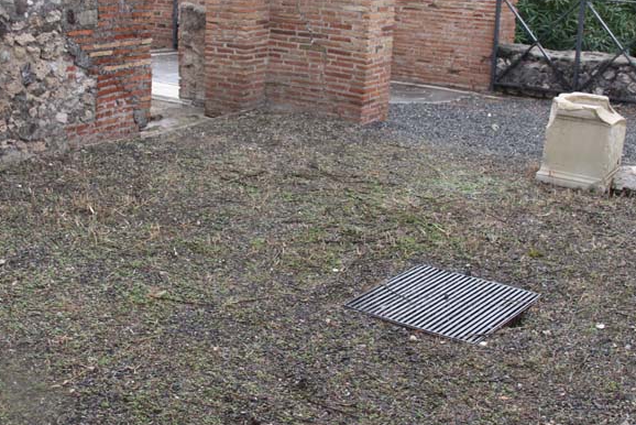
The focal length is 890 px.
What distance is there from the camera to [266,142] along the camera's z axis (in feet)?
25.0

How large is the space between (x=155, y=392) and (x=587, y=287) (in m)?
2.52

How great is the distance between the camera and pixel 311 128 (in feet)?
27.1

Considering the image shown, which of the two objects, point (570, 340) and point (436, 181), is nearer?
point (570, 340)

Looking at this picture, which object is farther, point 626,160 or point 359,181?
point 626,160

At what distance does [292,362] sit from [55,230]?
2.00m

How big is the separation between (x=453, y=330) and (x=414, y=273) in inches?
29.3

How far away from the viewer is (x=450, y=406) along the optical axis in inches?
144

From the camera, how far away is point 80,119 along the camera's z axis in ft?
22.4

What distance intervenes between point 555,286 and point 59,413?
2.79m

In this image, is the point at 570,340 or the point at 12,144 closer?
the point at 570,340

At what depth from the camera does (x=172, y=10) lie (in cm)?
1292

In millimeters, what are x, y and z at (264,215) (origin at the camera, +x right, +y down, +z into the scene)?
(-345, 17, 5740)

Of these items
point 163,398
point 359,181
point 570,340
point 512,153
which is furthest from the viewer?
point 512,153

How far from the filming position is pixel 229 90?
8.75 m

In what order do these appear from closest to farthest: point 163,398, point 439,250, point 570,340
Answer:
1. point 163,398
2. point 570,340
3. point 439,250

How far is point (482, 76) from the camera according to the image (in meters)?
11.5

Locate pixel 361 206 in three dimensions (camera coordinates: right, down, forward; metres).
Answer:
(0.29, -0.04, 6.07)

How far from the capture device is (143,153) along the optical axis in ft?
22.9

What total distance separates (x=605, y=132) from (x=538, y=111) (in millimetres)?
3709

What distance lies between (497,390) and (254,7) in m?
5.56

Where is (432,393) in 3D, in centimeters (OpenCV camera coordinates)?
(47, 74, 377)

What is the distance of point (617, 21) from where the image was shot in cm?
1307
